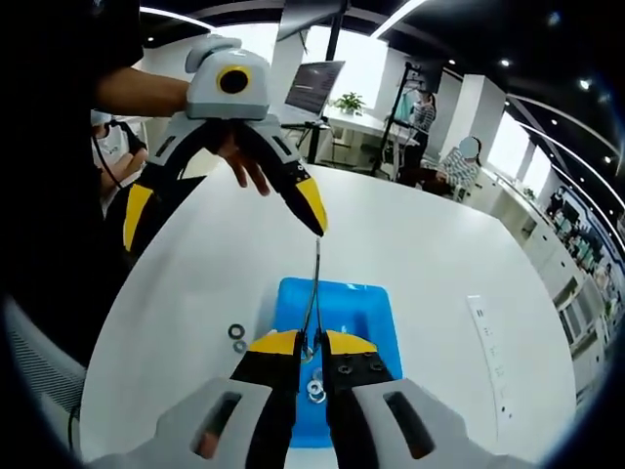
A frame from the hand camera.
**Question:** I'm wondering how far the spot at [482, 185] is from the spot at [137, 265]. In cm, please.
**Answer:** 356.8 cm.

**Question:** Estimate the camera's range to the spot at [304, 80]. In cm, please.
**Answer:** 66.2 cm.

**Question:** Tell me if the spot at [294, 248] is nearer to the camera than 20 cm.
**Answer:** No.

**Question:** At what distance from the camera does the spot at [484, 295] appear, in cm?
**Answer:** 31.1 cm.

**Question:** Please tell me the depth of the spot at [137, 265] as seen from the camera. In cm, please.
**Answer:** 23.1 cm.

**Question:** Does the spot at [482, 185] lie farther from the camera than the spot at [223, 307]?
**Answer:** Yes.

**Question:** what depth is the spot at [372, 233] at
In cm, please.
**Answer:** 39.6 cm.

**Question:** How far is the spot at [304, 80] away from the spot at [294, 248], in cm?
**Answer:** 74.2 cm.

